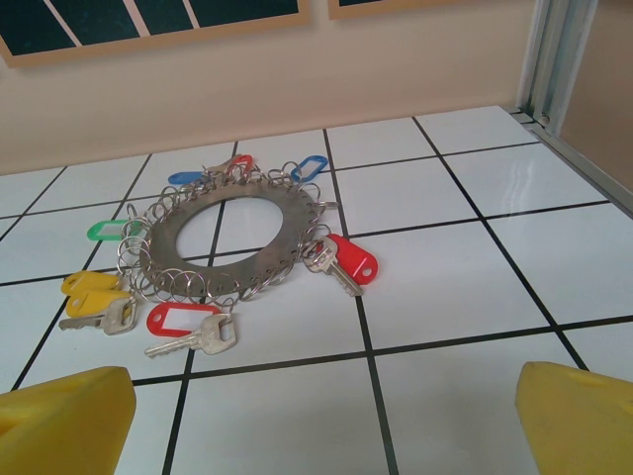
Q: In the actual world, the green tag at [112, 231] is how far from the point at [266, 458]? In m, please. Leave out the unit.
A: 0.241
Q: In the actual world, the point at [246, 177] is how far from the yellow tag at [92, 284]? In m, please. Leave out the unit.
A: 0.160
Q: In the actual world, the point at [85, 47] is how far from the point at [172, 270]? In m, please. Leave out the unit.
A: 0.300
